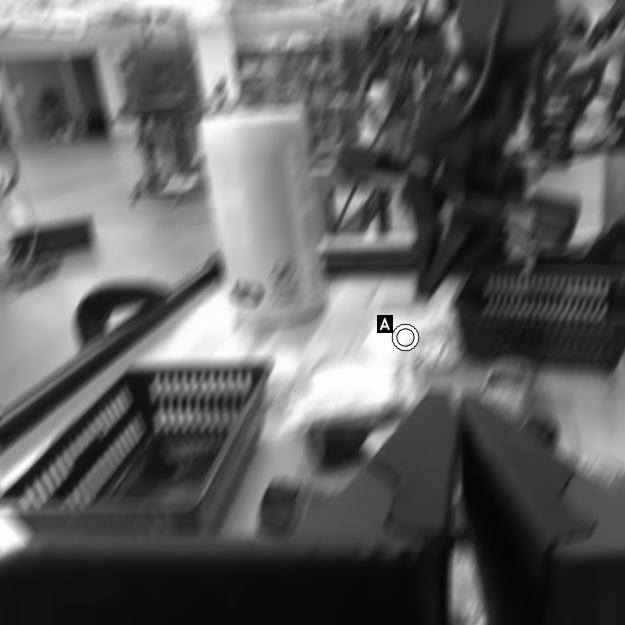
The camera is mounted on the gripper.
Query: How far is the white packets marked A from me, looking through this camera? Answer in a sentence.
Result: The white packets marked A sits about 53 cm away.
